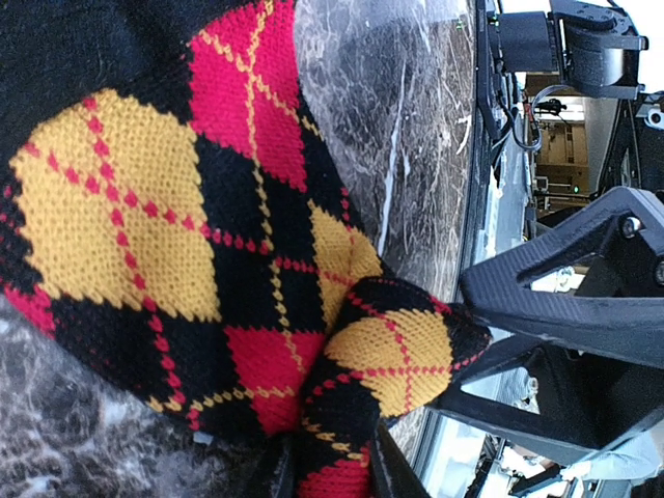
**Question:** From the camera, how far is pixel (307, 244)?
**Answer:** 87 mm

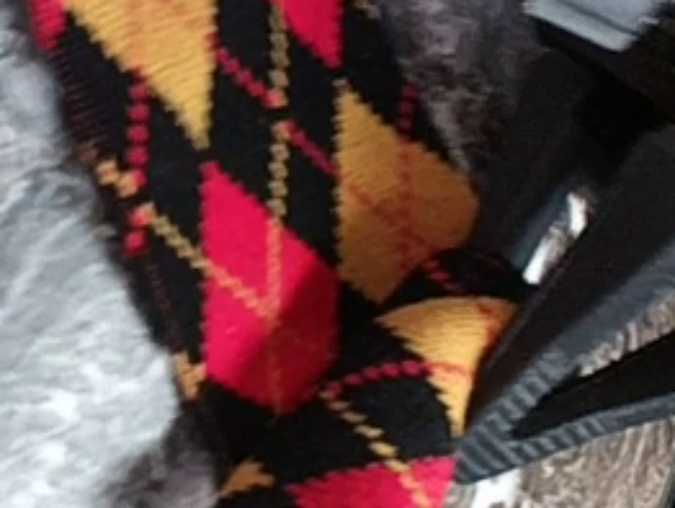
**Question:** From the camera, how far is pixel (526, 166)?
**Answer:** 173 mm

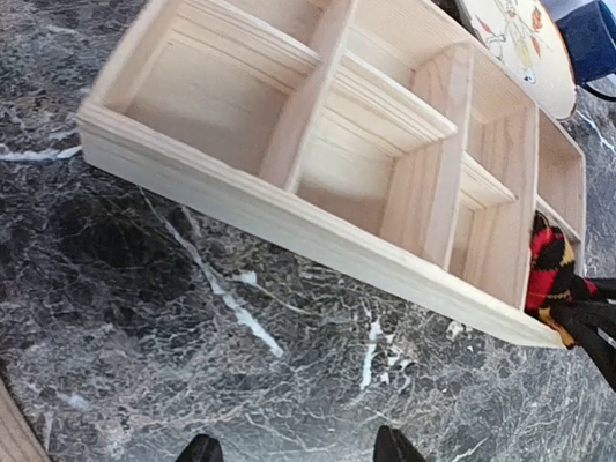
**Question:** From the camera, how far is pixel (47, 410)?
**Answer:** 134 mm

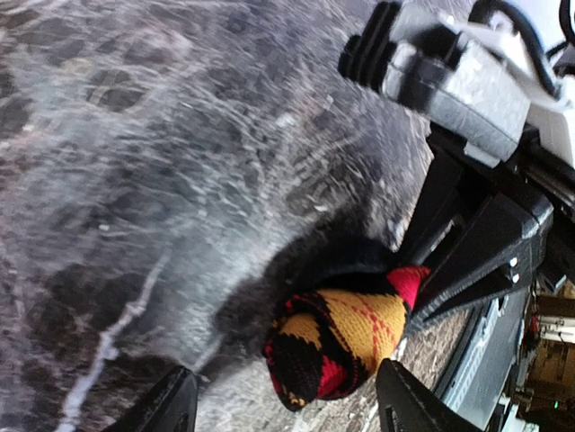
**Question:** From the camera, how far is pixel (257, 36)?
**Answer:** 112 mm

